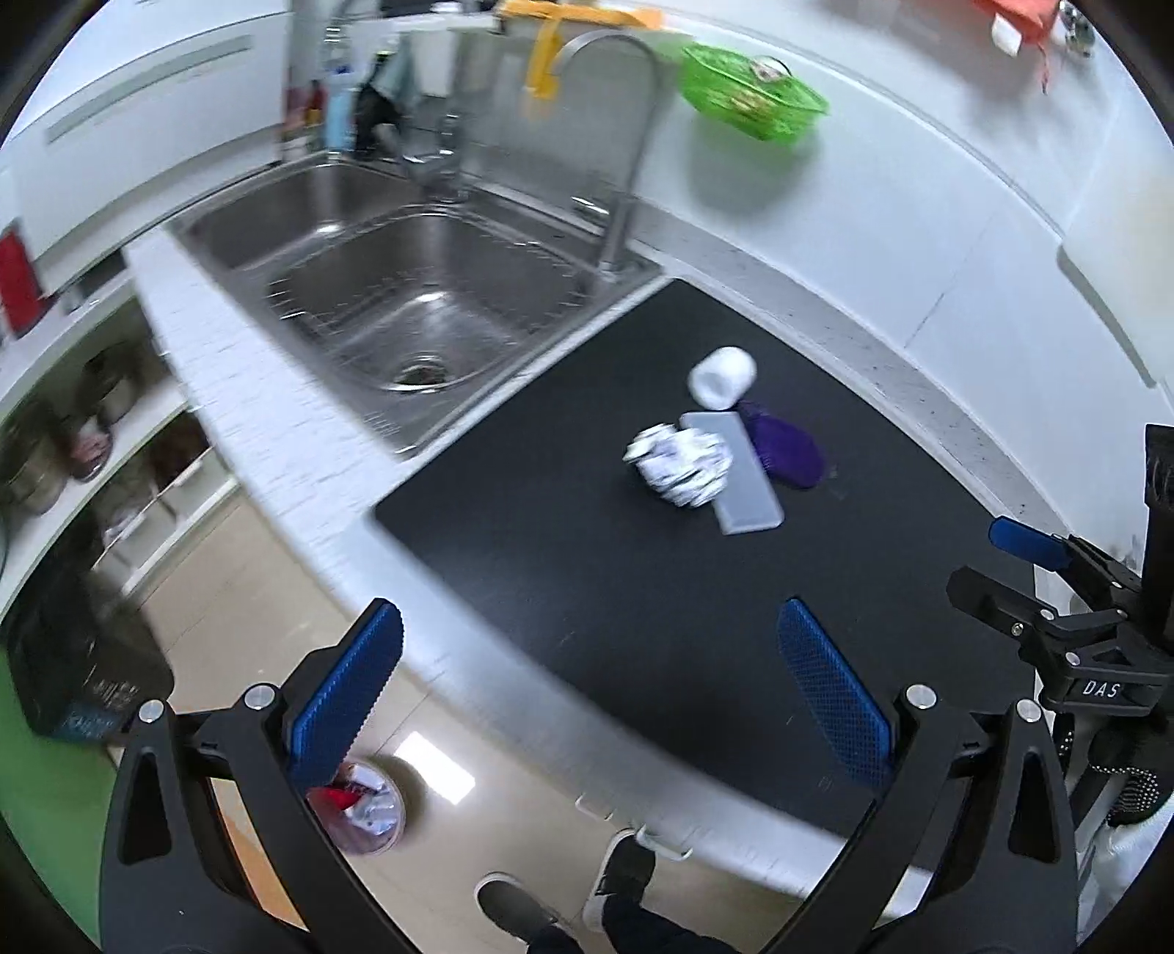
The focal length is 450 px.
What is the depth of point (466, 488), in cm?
28.5
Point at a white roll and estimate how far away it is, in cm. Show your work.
Location: (722, 376)
Opposite edges: (703, 359), (742, 397)
Apparent span = √((742 − 703)² + (397 − 359)²) = 54 px
Actual span ≈ 4.6 cm
Distance from the camera = focal length × actual span / apparent span = 450 × 4.6 / 54 = 38.3 cm
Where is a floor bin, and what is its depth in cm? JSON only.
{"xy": [370, 817], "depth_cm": 64.5}
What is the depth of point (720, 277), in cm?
52.5
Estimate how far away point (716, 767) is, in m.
0.213
